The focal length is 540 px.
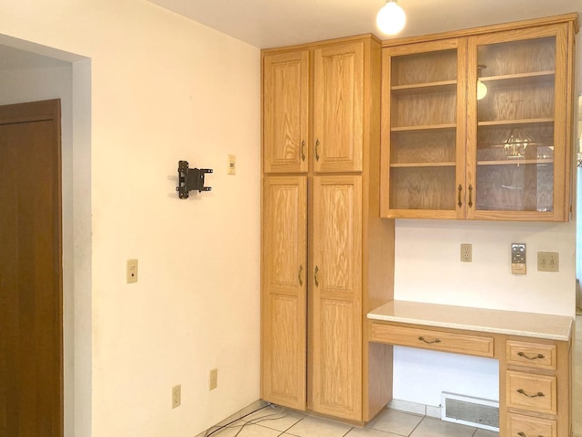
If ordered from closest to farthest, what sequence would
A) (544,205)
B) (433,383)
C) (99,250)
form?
(99,250) → (544,205) → (433,383)

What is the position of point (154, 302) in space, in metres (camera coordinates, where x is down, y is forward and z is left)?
(0.44, 2.81, 0.71)

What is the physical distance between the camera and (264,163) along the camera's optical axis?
357 centimetres

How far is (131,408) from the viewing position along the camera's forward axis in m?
2.68

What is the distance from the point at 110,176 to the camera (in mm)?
2534

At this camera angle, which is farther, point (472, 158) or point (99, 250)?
point (472, 158)

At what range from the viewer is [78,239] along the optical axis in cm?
252

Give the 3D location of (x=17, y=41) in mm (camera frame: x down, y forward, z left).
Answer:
(-716, 2169, 1107)

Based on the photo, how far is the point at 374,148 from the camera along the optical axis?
10.8 ft

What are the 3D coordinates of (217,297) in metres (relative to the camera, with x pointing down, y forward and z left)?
(0.48, 3.27, 0.45)

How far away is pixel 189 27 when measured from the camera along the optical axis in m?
2.97

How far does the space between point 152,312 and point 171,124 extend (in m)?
1.00

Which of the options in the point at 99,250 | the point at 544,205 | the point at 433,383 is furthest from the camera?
the point at 433,383

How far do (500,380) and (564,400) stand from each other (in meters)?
0.31

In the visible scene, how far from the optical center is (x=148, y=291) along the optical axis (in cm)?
277

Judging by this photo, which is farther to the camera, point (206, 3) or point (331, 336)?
point (331, 336)

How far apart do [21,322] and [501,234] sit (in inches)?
113

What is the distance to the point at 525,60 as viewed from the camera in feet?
9.90

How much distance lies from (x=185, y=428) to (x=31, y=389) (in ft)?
2.92

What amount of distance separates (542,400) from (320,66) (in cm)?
227

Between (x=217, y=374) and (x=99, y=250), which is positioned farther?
(x=217, y=374)

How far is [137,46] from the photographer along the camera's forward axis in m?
2.66

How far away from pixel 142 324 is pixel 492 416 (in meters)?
2.19
